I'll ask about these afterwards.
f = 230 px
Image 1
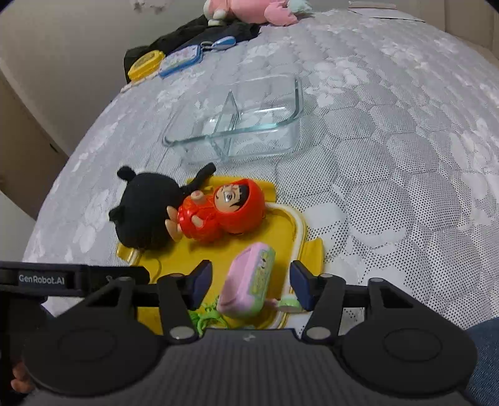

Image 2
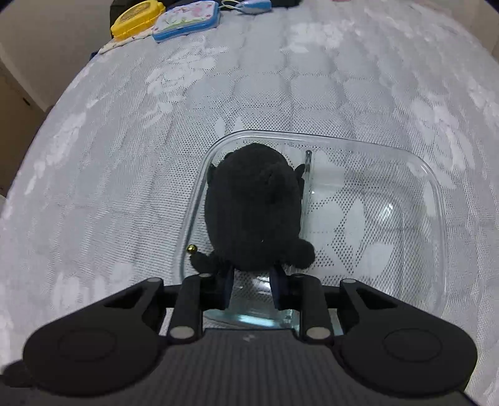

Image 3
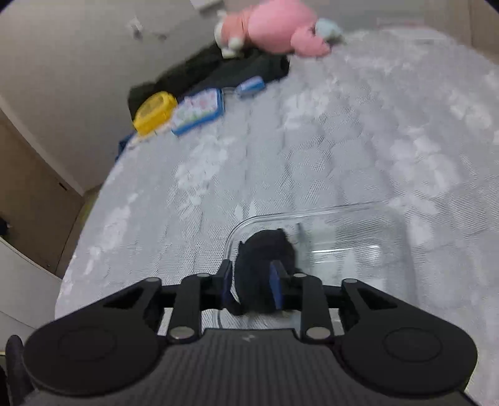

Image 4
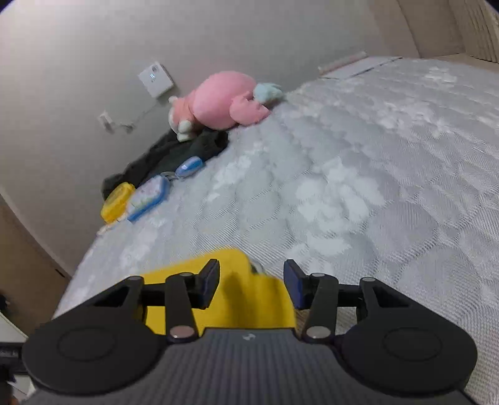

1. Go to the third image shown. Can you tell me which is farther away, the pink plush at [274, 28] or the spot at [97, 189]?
spot at [97, 189]
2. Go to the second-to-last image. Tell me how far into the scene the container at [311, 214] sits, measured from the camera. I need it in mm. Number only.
299
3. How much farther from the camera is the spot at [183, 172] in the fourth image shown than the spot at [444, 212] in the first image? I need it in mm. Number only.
437
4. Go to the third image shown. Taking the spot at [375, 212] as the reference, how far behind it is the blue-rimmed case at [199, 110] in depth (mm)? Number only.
285
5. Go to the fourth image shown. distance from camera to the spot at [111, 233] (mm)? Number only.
663
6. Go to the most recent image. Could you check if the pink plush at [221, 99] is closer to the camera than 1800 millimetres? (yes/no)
yes
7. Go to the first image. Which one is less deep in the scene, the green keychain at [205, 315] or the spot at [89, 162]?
green keychain at [205, 315]
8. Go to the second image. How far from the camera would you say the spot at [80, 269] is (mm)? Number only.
206
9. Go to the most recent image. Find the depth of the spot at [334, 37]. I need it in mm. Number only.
834
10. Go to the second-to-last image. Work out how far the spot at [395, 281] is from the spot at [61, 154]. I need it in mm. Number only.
2275
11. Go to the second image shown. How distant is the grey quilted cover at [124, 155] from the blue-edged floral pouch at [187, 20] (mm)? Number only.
352
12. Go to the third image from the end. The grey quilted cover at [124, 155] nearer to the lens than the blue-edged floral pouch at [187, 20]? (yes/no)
yes
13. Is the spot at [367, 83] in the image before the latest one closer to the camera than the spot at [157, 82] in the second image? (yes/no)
no
